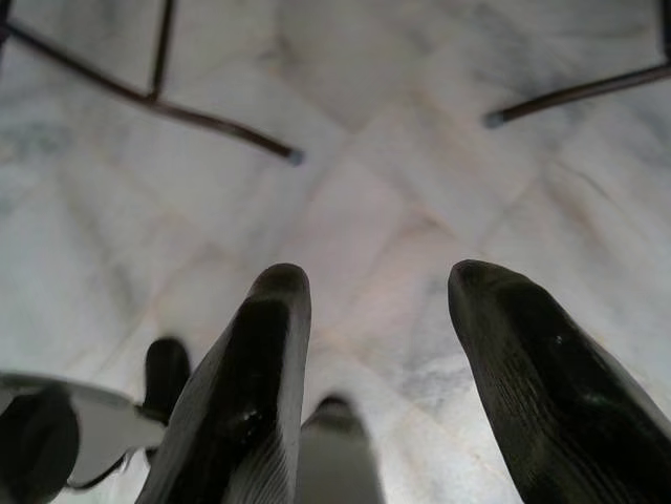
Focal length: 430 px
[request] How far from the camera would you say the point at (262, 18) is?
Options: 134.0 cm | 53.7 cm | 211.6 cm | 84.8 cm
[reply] 84.8 cm
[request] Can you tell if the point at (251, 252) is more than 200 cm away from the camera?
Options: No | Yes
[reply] No
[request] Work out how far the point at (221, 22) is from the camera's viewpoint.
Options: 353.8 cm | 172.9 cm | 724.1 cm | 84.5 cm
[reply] 84.5 cm
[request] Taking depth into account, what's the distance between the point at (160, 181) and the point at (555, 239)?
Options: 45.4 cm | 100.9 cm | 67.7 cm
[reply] 67.7 cm
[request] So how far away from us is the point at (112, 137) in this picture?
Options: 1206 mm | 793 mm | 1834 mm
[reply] 793 mm
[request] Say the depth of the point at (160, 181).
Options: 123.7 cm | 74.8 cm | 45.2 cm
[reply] 74.8 cm
